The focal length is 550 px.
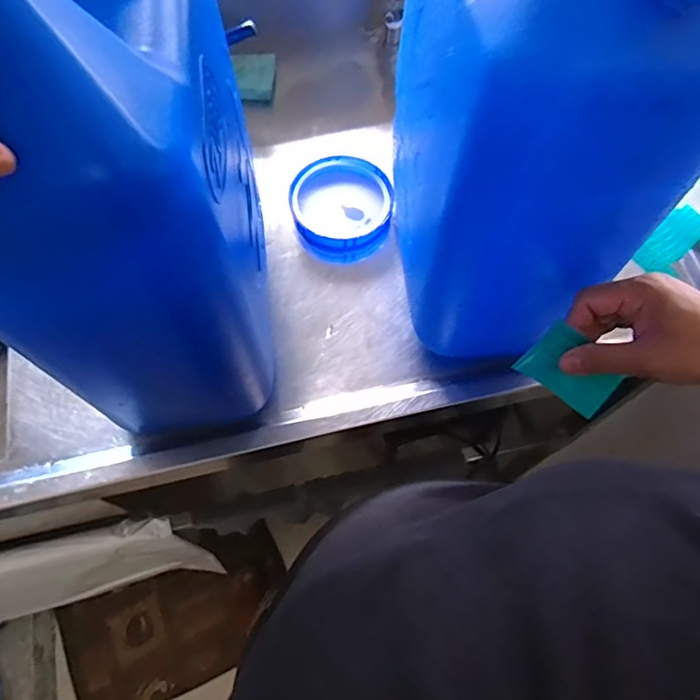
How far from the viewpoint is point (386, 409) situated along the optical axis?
1.848 feet

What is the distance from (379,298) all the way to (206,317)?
0.916 ft

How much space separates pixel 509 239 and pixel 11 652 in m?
1.382

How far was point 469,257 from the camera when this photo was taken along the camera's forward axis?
44.1cm

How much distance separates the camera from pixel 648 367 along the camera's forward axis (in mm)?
374

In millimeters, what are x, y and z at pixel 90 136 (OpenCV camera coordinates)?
(-113, -93, 241)

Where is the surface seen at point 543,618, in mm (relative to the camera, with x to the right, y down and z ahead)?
(77, 107, 219)

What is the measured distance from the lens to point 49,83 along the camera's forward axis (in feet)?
0.745

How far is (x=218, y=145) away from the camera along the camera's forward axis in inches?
13.03

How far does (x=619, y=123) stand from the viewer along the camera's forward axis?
29.5 centimetres

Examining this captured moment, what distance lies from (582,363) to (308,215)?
0.383 meters

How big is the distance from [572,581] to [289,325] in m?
0.435

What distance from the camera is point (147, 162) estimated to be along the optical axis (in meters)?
0.256

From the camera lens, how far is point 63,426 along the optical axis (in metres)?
0.570

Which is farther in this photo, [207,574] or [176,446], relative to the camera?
[207,574]

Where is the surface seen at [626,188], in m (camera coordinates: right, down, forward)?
(0.172, -0.100, 0.344)

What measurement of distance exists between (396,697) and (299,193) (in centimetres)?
56.7

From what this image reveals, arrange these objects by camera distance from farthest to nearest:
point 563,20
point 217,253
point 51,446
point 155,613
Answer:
point 155,613 > point 51,446 > point 217,253 > point 563,20

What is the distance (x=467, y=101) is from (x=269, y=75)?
1.682 feet

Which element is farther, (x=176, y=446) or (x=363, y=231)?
(x=363, y=231)

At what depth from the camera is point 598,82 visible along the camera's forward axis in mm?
276

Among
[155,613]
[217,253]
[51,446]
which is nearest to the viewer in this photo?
[217,253]
